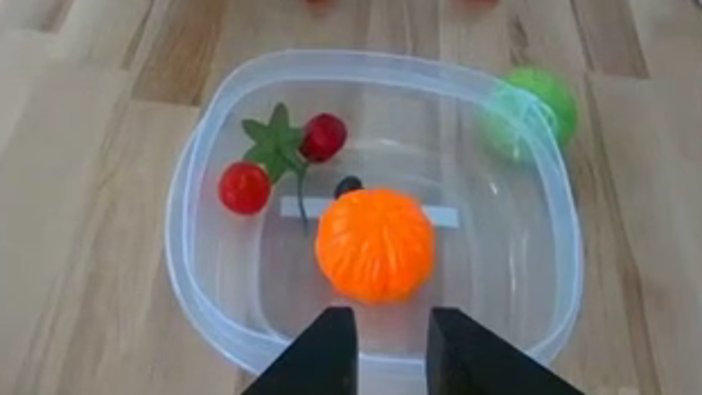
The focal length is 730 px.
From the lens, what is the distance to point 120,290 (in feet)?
1.05

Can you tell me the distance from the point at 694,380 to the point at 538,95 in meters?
0.15

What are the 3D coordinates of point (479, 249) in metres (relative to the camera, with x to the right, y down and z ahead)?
(0.062, 0.025, 0.354)

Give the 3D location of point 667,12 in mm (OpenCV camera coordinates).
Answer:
(211, -124, 496)

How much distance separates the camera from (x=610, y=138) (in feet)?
1.36

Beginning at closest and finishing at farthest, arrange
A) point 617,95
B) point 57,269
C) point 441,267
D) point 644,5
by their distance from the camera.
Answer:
point 57,269 < point 441,267 < point 617,95 < point 644,5

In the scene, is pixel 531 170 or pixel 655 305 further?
pixel 531 170

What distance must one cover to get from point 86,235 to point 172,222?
0.130 feet

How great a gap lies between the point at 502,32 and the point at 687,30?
129mm

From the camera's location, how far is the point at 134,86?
39.5 centimetres

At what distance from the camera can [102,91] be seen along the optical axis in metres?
0.39

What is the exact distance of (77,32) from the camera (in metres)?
0.42

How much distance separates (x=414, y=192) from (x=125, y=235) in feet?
0.47

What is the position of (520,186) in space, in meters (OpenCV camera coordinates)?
(0.086, -0.006, 0.377)

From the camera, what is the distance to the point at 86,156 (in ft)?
1.19

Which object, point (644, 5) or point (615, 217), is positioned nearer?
point (615, 217)

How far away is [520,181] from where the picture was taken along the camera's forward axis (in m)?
0.38

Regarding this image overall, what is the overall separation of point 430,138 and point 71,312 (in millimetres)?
199

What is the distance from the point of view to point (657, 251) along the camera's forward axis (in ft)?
1.21

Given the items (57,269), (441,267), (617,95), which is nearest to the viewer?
(57,269)

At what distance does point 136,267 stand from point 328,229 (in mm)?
89

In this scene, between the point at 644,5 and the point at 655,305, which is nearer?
the point at 655,305

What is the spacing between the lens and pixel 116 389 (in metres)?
0.29
